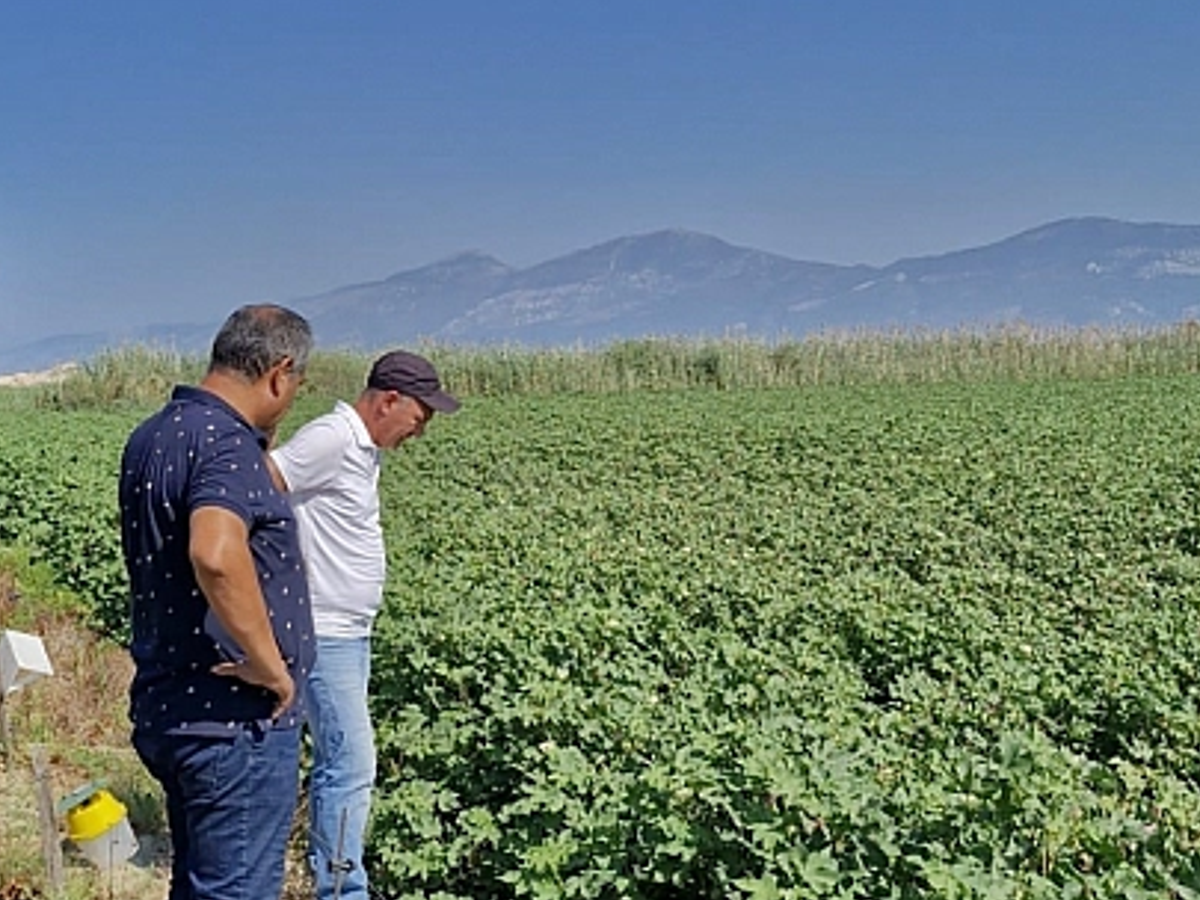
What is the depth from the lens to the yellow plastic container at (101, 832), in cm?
418.0
